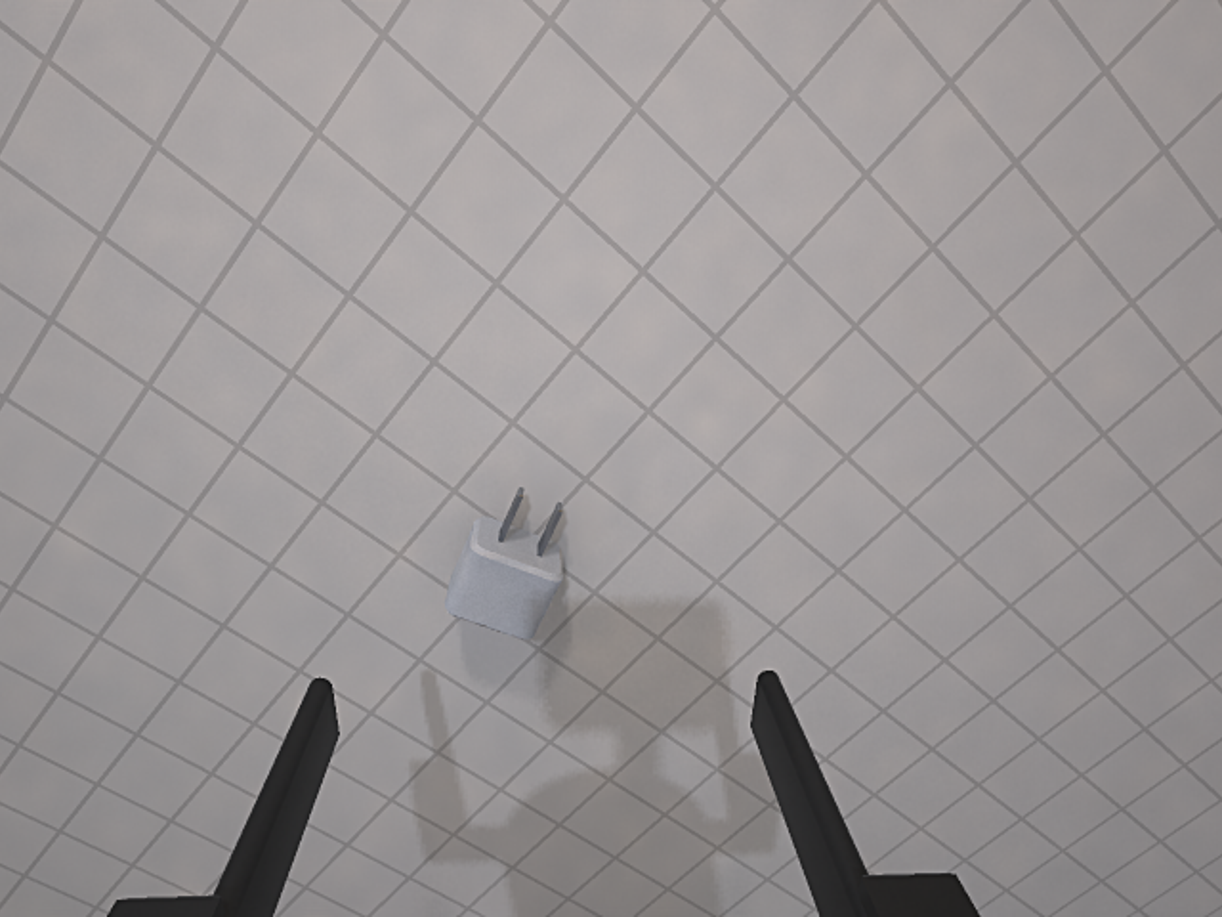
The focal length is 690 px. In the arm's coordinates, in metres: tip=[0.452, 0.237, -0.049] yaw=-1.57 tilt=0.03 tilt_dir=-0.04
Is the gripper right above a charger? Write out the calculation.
Charger: at (506, 574)
Where the gripper would land: (547, 582)
Error right in the picture: about -0.012 m
Error up in the picture: about 0.002 m
Picture right, in the arm's axes = (cos(yaw), sin(yaw)) = (cos(-1.57), sin(-1.57)) = (0.001, -1.000)
Picture up, in the arm's axes = (-sin(yaw), cos(yaw)) = (1.000, 0.001)
Move = error right * picture right + error up * picture up = -0.012 * (0.001, -1.000) + 0.002 * (1.000, 0.001) = (0.002, 0.012) m
Target = tip + move = (0.452, 0.237) + (0.002, 0.012) = (0.454, 0.249) m
Length of the move = sqrt(0.002^2 + 0.012^2) = 0.012 m
Lined up (within 0.02 m)? 0.012 < 0.02, so yes
